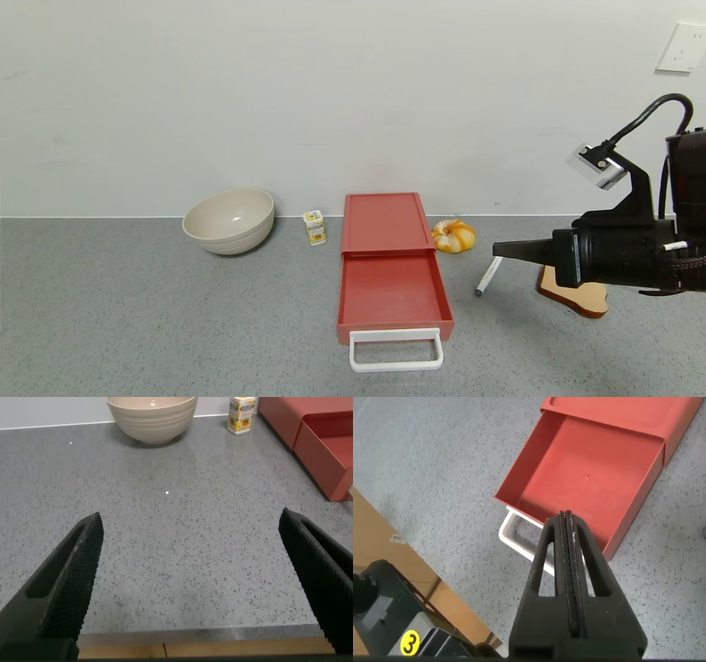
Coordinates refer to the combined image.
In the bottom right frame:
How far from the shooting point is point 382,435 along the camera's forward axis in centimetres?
73.4

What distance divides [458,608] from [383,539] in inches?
20.66

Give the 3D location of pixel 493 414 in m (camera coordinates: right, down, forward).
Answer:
(-0.079, -0.254, 0.534)

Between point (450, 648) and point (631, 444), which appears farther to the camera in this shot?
point (450, 648)

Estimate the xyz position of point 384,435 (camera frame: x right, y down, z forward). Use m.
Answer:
(-0.422, -0.275, 0.728)

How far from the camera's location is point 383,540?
112.5cm

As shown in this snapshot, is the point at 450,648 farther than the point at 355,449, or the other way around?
the point at 355,449

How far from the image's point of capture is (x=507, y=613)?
1.271 ft

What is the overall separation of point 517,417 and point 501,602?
36.7 centimetres

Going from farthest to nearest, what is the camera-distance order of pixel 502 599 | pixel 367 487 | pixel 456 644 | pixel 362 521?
pixel 362 521 → pixel 367 487 → pixel 456 644 → pixel 502 599

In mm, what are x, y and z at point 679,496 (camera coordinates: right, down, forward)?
(206, -45, 313)

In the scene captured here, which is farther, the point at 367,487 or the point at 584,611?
the point at 367,487

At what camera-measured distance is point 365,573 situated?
59.9 centimetres

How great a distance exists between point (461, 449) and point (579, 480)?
30.3cm

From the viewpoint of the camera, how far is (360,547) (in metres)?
1.062

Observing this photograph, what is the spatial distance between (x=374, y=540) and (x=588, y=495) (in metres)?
1.065

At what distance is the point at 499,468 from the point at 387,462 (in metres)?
0.391

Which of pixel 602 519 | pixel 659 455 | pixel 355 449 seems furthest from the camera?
pixel 355 449

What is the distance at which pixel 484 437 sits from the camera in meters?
0.527

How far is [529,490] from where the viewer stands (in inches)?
16.69

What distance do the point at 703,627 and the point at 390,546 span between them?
124.1cm

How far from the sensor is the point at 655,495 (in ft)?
1.077

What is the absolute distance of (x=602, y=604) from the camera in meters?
0.070
